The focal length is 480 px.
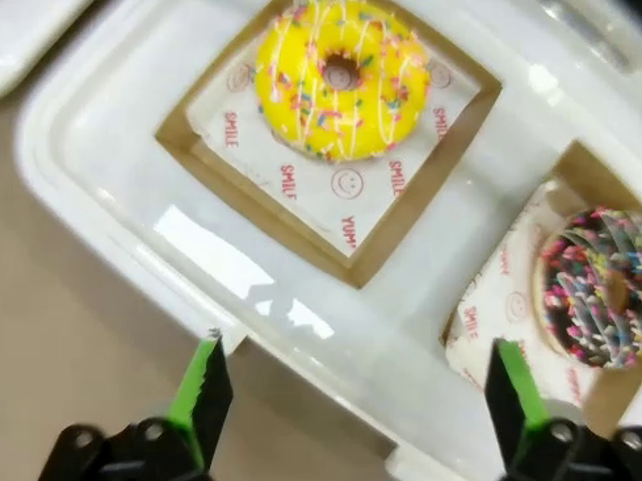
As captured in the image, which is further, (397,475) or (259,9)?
(259,9)

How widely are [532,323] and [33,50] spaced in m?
0.338

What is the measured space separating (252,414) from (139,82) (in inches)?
7.75

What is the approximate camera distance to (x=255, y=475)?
0.246 meters

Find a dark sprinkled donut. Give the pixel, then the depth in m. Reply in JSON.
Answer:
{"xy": [604, 284], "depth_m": 0.228}

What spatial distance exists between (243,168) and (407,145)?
93mm

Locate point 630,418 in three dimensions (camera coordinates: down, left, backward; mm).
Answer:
(124, -210, -261)

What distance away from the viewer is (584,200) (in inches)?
10.26

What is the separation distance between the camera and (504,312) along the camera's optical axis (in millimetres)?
247

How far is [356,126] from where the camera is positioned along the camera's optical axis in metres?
0.231

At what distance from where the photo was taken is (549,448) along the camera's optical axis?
0.084 metres

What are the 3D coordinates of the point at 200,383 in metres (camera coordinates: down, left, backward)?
(0.037, 0.031, -0.117)

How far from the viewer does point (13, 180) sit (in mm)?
250

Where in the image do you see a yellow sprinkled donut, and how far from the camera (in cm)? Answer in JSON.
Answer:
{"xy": [342, 76], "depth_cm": 24.9}

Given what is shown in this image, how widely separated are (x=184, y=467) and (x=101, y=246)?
17.0cm

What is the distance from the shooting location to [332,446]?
251 mm

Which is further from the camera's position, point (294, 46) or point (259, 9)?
point (259, 9)

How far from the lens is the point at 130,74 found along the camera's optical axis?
0.248m

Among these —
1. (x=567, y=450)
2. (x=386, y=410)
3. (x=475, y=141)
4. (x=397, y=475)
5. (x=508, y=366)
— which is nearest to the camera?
(x=567, y=450)
